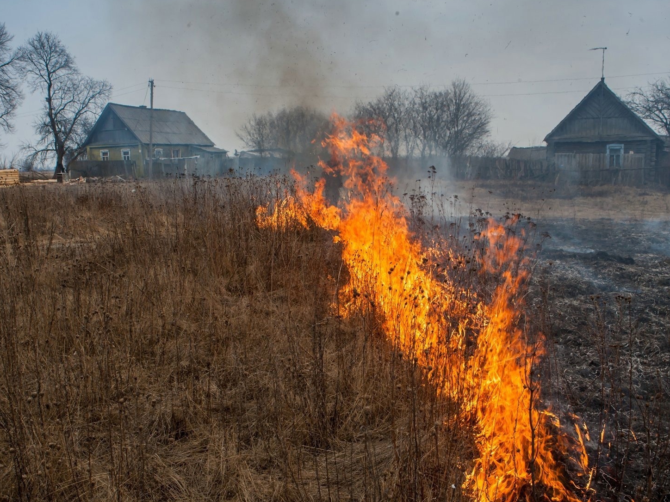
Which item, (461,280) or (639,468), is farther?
(461,280)

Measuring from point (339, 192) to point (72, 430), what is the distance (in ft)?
23.5

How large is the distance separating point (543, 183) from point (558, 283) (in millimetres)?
19413

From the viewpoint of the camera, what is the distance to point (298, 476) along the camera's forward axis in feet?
10.3

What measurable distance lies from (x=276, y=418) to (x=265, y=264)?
11.6 ft

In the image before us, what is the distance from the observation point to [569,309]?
6346 mm

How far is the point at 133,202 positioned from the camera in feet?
34.9

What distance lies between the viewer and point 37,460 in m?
3.06

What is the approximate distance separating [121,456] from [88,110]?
139 ft

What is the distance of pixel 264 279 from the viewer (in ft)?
22.9

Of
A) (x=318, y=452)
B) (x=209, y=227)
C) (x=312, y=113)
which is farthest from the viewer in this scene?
(x=312, y=113)

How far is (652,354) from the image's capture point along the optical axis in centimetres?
476

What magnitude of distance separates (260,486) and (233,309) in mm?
2949

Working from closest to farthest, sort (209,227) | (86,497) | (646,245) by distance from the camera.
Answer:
(86,497) < (209,227) < (646,245)

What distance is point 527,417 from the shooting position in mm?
3503

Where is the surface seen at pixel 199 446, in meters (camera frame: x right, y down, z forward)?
(-1.02, 1.47, 3.64)

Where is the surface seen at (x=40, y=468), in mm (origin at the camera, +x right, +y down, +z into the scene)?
(-1836, 1362, 3038)

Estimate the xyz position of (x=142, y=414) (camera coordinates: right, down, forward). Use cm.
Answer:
(-154, 131, 390)

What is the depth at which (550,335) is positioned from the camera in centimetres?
519

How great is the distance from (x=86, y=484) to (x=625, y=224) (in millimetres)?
13403

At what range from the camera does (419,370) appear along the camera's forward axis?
416 cm

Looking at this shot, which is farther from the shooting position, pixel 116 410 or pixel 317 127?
pixel 317 127
